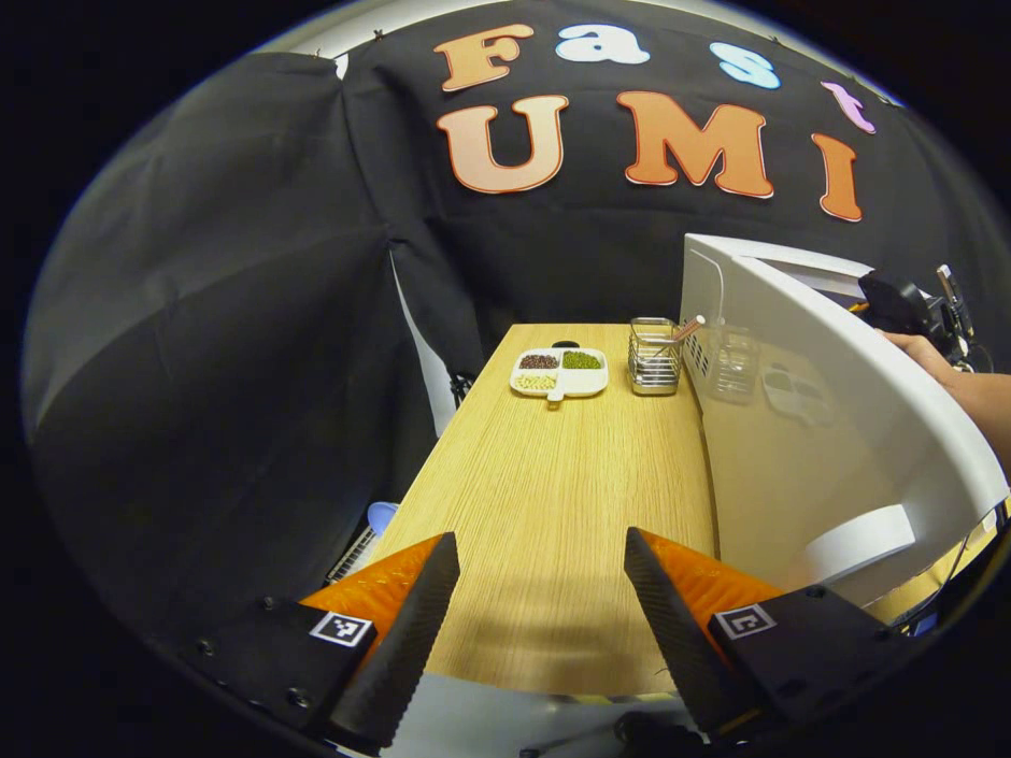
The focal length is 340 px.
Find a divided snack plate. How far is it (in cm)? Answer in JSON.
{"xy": [580, 383], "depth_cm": 54.7}
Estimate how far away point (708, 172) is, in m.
0.547
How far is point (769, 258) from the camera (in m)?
0.299
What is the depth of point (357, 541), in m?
0.801
